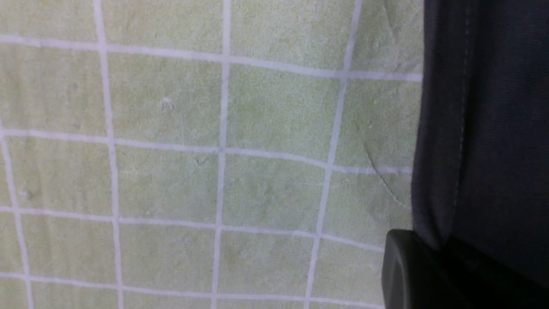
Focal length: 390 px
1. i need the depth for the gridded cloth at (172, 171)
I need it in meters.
I'd say 0.171 meters.
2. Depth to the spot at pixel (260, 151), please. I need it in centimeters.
About 16.7 centimeters from the camera.
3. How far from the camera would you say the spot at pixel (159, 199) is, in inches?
Roughly 7.0 inches from the viewpoint.
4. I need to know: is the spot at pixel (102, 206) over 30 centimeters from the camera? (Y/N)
N
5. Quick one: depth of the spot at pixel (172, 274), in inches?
Around 7.7 inches.
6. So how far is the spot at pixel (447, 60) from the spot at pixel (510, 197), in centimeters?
Looks like 6.3 centimeters.
